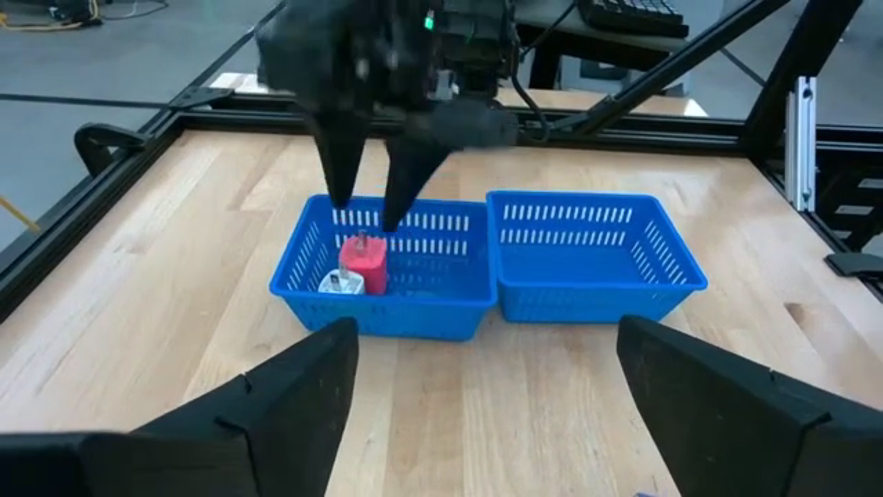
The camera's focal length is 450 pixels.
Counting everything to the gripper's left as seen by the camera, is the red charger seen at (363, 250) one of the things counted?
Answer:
yes
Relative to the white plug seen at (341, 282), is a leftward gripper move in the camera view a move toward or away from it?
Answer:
toward
